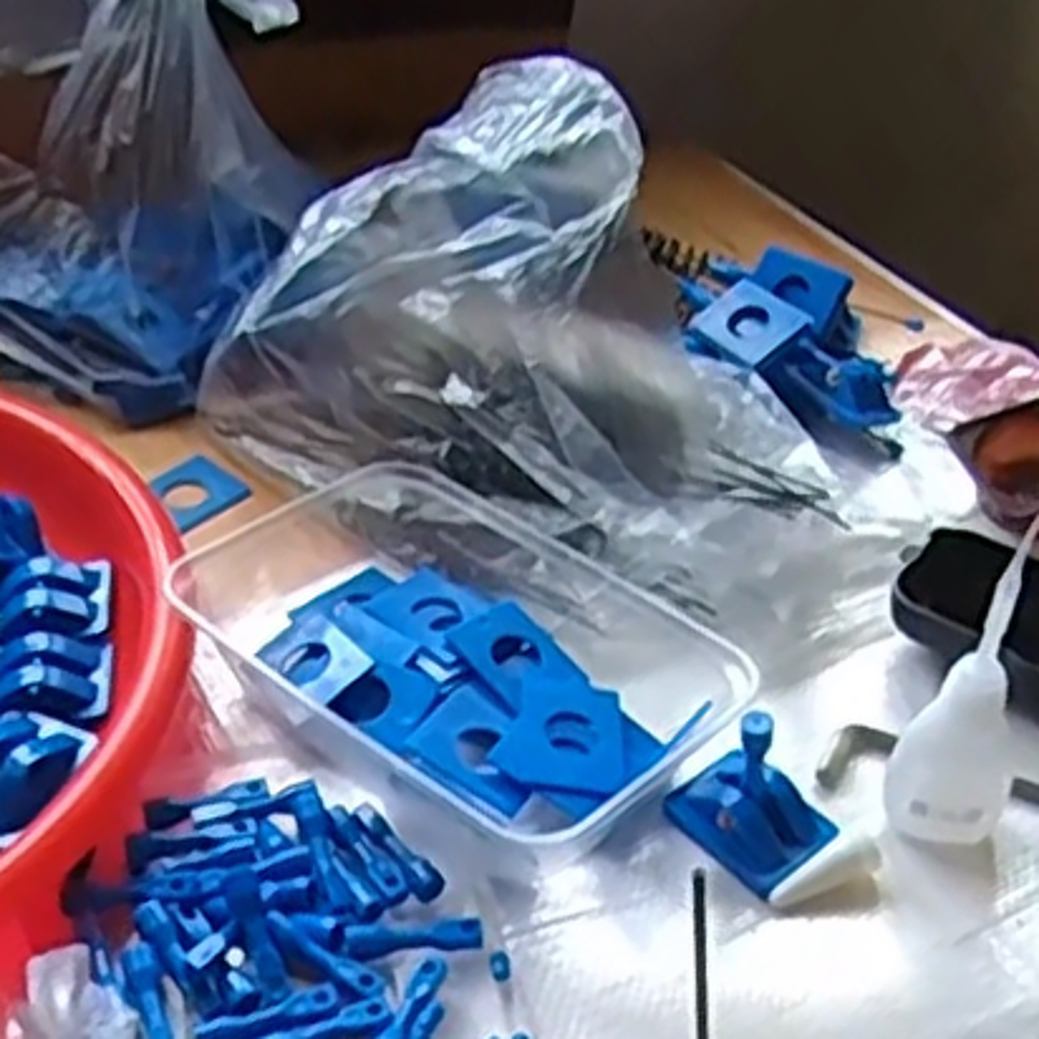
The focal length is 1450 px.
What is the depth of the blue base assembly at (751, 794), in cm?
42.5
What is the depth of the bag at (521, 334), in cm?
54.0
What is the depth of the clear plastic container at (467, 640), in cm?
47.6
